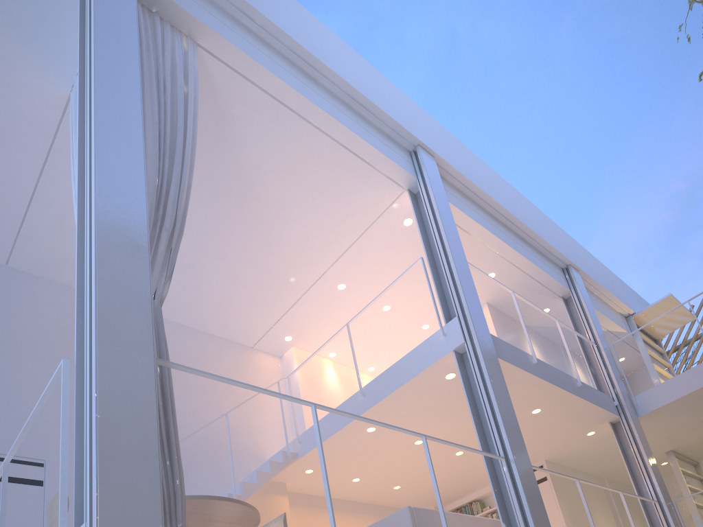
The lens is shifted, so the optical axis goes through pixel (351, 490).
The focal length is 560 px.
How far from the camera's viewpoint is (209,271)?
3.73 m

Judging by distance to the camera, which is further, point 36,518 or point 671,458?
point 671,458

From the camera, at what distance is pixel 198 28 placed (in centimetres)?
245

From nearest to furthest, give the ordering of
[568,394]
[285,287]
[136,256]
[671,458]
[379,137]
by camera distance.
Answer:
[136,256] → [379,137] → [568,394] → [285,287] → [671,458]

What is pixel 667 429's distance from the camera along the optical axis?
4517 millimetres

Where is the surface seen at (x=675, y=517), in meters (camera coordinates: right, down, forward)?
(2.20, 0.18, 3.85)

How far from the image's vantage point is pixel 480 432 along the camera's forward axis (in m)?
2.81

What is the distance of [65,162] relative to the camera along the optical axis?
9.49ft

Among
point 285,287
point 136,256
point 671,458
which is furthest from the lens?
point 671,458

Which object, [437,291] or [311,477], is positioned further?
[311,477]

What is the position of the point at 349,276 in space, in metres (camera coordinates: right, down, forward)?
(-0.02, -1.51, 3.99)

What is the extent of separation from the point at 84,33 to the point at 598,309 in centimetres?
425

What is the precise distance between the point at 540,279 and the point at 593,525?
7.45ft

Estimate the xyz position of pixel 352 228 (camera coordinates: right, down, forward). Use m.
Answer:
(0.01, -1.67, 3.60)

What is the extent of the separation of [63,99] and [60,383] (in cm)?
144

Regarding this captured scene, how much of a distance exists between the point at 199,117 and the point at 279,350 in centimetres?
198

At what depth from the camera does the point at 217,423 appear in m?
4.01

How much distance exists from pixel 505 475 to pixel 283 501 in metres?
1.93

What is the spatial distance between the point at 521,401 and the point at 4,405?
304 cm

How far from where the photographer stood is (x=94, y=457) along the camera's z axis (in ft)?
4.19

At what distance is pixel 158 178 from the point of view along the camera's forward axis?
6.50ft

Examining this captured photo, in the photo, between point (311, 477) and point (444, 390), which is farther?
point (311, 477)

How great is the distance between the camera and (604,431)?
171 inches
